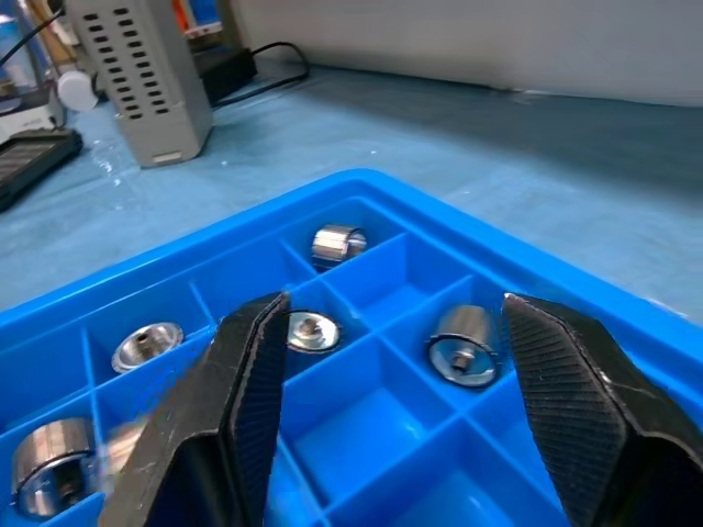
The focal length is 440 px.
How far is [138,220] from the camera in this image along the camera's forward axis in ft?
1.291

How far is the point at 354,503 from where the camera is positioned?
127 millimetres

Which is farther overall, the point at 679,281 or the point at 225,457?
the point at 679,281

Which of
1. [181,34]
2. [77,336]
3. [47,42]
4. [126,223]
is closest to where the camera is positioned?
[77,336]

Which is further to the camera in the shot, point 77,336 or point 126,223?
point 126,223

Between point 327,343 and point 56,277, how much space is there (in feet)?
0.836

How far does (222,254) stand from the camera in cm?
23.9

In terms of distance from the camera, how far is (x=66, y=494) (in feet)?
0.513

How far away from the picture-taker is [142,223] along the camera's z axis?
1.266 feet

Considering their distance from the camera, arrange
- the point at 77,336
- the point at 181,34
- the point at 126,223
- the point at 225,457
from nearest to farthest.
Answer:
1. the point at 225,457
2. the point at 77,336
3. the point at 126,223
4. the point at 181,34

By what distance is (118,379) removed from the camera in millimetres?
181

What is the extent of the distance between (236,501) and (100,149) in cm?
65.9

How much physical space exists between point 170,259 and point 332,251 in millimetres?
87

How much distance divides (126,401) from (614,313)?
0.195 metres

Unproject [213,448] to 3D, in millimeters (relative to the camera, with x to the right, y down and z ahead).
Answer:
(-19, 26, 61)

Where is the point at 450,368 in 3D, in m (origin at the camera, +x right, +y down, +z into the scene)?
(0.045, 0.044, 0.186)

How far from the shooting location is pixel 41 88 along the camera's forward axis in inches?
29.52

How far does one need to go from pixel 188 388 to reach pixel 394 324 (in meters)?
0.128

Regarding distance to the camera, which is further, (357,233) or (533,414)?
(357,233)

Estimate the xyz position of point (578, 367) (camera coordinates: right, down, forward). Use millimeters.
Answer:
(39, 17, 73)

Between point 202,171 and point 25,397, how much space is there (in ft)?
1.032

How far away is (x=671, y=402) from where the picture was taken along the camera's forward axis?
0.063m

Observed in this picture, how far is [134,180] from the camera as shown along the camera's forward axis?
48.1 centimetres
